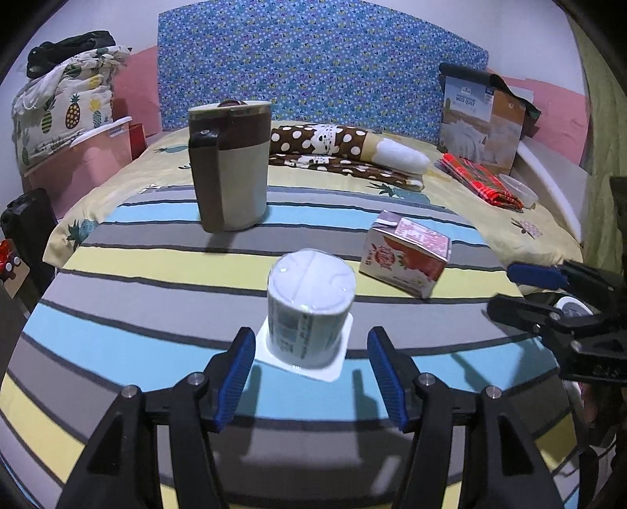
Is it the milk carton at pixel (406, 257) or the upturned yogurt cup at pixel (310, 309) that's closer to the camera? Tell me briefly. I'd say the upturned yogurt cup.
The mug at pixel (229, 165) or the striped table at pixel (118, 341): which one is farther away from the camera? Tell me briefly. The mug.
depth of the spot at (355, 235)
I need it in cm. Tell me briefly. Depth: 26.5 cm.
